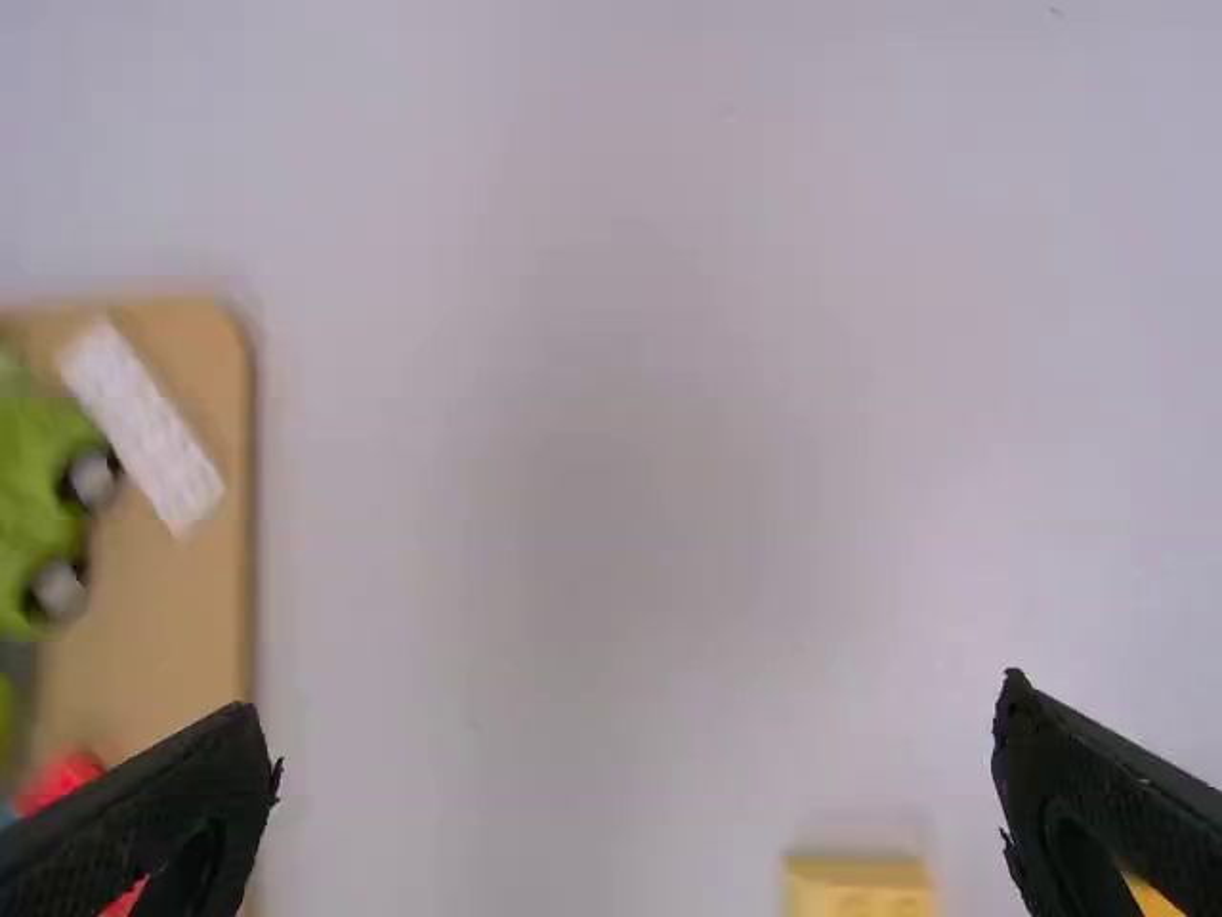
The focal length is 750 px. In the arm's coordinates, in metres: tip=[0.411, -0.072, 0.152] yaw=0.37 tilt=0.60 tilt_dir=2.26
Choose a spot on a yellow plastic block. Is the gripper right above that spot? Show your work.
Yellow plastic block: pixel (825, 887)
Spot straight below the gripper: (732, 613)
Offset right in the image ≈ 0.030 m
Offset up in the image ≈ -0.089 m
Image right, in the arm's axes = (cos(yaw), sin(yaw)) = (cos(0.37), sin(0.37)) = (0.932, 0.362)
Image up, in the arm's axes = (-sin(yaw), cos(yaw)) = (-0.362, 0.932)
Move = offset right · image right + offset up · image up = 0.030 · (0.932, 0.362) + (-0.089) · (-0.362, 0.932) = (0.060, -0.072) m
Target = tip + move = (0.411, -0.072) + (0.060, -0.072) = (0.471, -0.144) m
Length of the move = √(0.060² + (-0.072)²) = 0.094 m
Lined up (within 0.02 m)? 0.094 ≥ 0.02, so no
